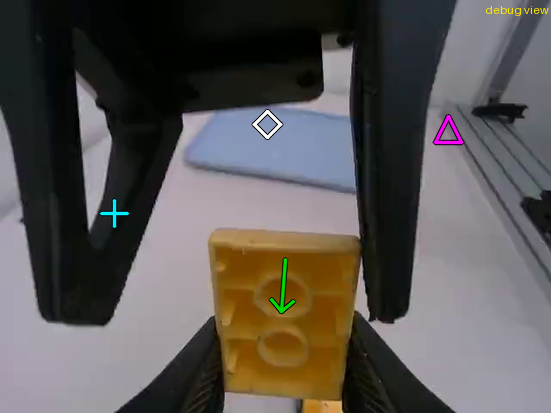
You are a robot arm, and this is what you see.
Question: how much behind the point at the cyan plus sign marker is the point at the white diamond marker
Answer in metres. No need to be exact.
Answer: 0.60

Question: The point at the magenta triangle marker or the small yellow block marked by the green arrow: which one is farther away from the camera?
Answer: point at the magenta triangle marker

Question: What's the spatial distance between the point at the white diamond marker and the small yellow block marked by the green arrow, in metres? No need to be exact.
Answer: 0.64

